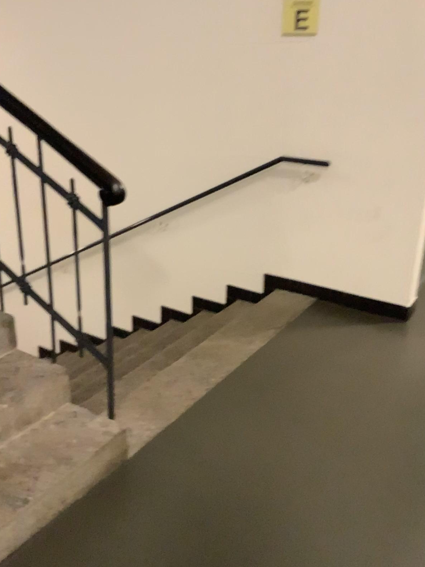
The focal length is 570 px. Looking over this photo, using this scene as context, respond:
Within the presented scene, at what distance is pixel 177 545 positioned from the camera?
185cm

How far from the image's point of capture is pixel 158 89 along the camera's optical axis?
12.8ft

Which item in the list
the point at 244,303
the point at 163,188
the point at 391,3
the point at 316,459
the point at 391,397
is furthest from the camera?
the point at 163,188

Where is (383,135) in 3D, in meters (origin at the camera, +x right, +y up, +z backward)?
(0.96, 0.83, -3.22)

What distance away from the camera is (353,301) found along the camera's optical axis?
3652 millimetres

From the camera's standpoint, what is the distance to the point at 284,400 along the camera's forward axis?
8.72 ft

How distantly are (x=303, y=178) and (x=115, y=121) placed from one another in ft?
4.99

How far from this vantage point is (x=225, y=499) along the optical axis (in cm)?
205

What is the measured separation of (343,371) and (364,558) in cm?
118

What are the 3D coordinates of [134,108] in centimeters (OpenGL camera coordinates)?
(-56, 125, -407)

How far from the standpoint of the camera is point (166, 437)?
236cm

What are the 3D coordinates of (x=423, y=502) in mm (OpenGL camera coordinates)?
(754, -780, -2070)

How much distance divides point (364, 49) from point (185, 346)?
75.8 inches

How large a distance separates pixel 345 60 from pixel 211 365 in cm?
185

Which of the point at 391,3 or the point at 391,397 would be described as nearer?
the point at 391,397

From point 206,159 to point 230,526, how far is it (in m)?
2.56

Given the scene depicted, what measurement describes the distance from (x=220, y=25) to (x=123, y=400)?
7.74 feet

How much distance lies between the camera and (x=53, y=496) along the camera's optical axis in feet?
6.40

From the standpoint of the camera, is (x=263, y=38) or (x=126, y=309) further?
(x=126, y=309)

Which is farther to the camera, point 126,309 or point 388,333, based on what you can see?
point 126,309

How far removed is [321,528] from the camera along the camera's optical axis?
1934mm

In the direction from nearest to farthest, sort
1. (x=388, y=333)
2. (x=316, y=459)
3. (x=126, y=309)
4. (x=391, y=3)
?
(x=316, y=459)
(x=391, y=3)
(x=388, y=333)
(x=126, y=309)

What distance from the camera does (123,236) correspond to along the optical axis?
4.46 m
